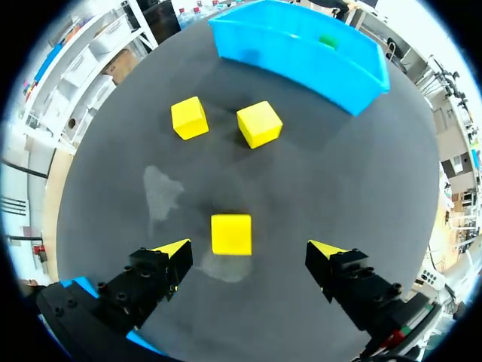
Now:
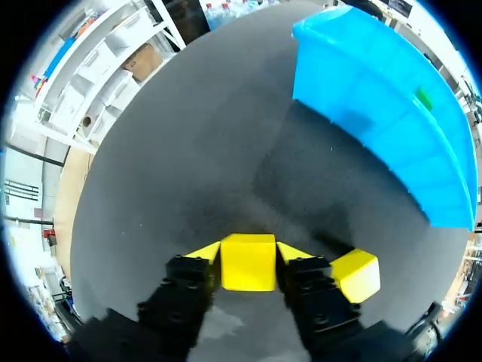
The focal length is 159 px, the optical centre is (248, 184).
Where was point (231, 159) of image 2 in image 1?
[184, 86]
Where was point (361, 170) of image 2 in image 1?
[262, 80]
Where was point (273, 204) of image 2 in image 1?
[204, 99]
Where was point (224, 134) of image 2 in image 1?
[181, 78]
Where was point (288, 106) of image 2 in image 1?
[217, 61]
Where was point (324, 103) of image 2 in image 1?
[233, 52]
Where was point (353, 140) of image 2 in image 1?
[257, 68]
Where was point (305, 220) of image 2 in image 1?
[223, 104]
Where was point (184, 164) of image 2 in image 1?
[158, 95]
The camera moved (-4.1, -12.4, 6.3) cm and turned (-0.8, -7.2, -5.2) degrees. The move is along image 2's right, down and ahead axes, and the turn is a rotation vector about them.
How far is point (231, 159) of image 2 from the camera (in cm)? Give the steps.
Same point in image 1: (184, 86)
Lens distortion: too large to triangulate
Estimated depth ≈ 12.0 cm
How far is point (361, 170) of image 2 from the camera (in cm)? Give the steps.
Same point in image 1: (262, 80)
Lens distortion: too large to triangulate
Estimated depth ≈ 10.7 cm
